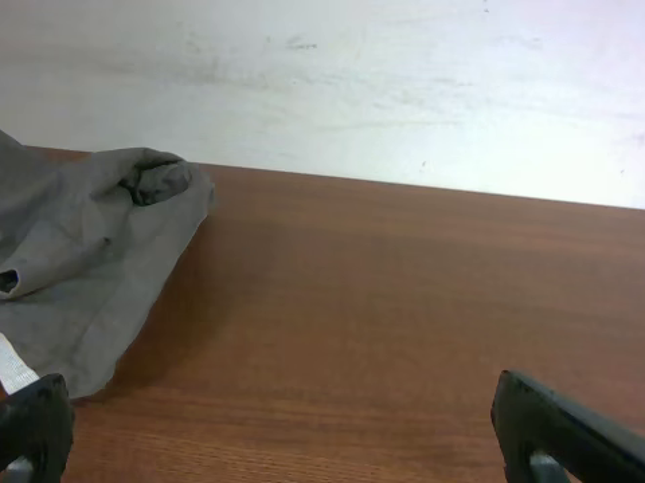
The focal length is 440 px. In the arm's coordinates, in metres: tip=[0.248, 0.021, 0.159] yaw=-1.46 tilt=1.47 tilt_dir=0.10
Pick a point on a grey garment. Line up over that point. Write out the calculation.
Grey garment: at (74, 228)
Going straight down, the gripper lands: below the image
Offset right in the image ≈ -0.138 m
Offset up in the image ≈ 0.192 m
Image right, in the arm's axes = (cos(yaw), sin(yaw)) = (cos(-1.46), sin(-1.46)) = (0.111, -0.994)
Image up, in the arm's axes = (-sin(yaw), cos(yaw)) = (0.994, 0.111)
Move = offset right × image right + offset up × image up = -0.138 × (0.111, -0.994) + 0.192 × (0.994, 0.111) = (0.176, 0.158) m
New position = tip + move = (0.248, 0.021) + (0.176, 0.158) = (0.424, 0.179) m
Distance to move = √(0.176² + 0.158²) = 0.237 m
Lined up to begin with (within 0.02 m)? 0.237 ≥ 0.02, so no
